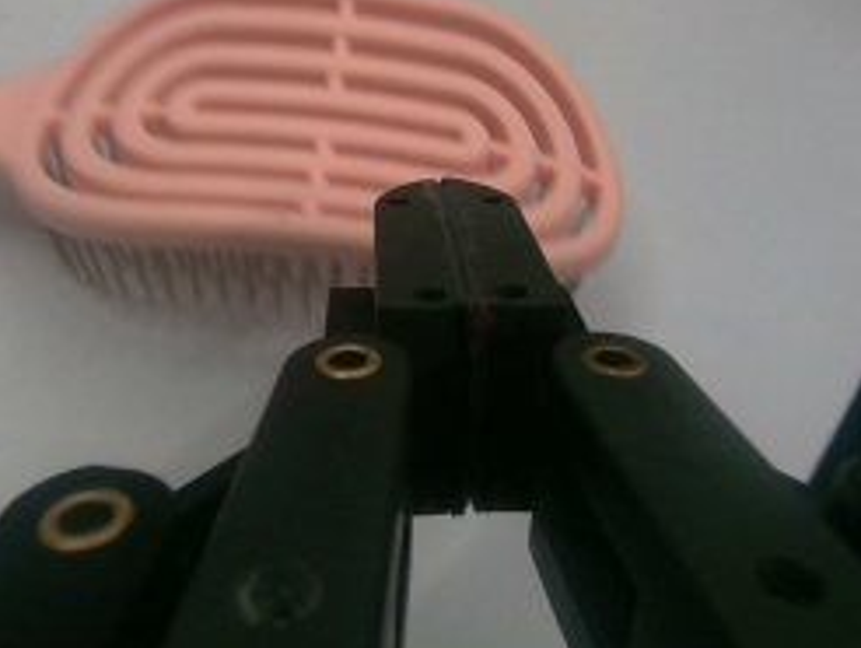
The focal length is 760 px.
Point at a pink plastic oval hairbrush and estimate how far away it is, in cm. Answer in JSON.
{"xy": [201, 148], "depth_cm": 14.1}
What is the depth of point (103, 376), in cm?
14.3
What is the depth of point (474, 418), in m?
0.088
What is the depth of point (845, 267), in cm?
18.1
